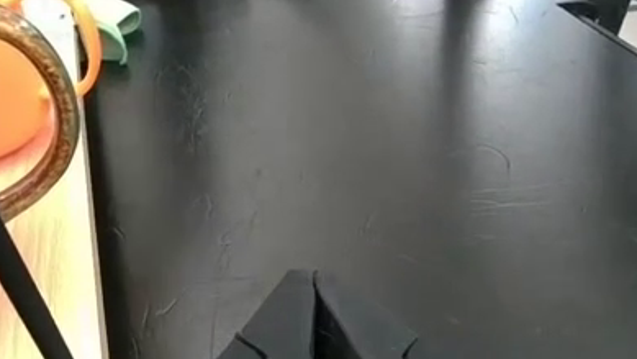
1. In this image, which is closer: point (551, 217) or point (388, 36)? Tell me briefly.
Point (551, 217).
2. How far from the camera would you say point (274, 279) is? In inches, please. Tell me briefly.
About 10.0 in.
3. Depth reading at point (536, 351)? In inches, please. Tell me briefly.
About 8.9 in from the camera.
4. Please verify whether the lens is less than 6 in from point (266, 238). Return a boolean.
false
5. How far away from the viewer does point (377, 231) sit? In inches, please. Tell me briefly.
Point (377, 231) sits about 11.1 in away.
